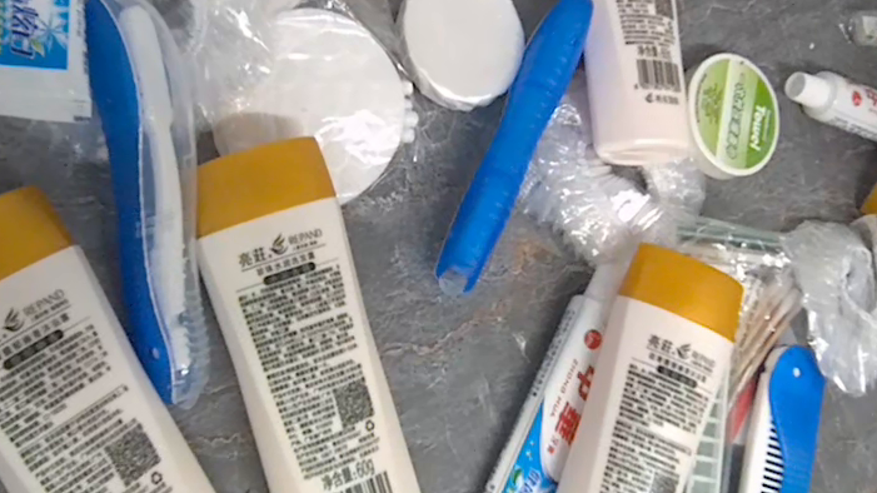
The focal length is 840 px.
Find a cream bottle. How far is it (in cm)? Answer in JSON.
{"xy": [279, 272], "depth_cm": 22.9}
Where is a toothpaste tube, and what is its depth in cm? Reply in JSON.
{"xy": [838, 100], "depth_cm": 34.6}
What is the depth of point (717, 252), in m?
0.295
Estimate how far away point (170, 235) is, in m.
0.223
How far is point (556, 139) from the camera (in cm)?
29.0
